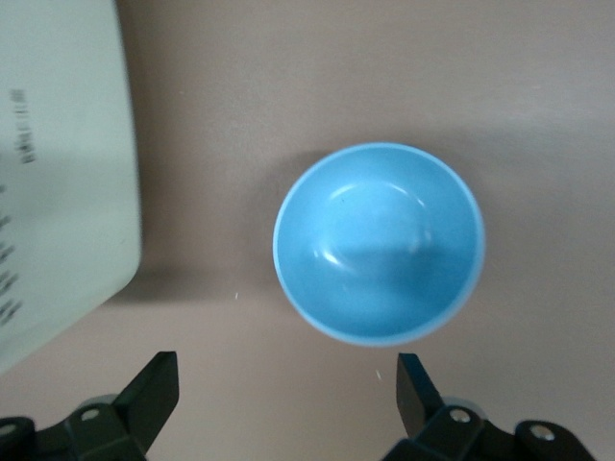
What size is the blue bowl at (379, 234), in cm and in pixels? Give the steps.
True size ~ 13.5 cm
Edges: (273, 244), (483, 244)
Size in pixels = 483 - 273 = 210 px
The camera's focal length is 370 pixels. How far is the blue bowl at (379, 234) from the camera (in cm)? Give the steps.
Depth = focal length * true size / size in pixels = 370 * 13.5 / 210 = 23.8 cm
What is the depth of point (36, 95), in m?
0.175
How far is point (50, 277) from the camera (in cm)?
18.8
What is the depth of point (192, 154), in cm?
27.3
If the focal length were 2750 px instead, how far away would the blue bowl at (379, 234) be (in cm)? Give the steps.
Depth = focal length * true size / size in pixels = 2750 * 13.5 / 210 = 176.8 cm
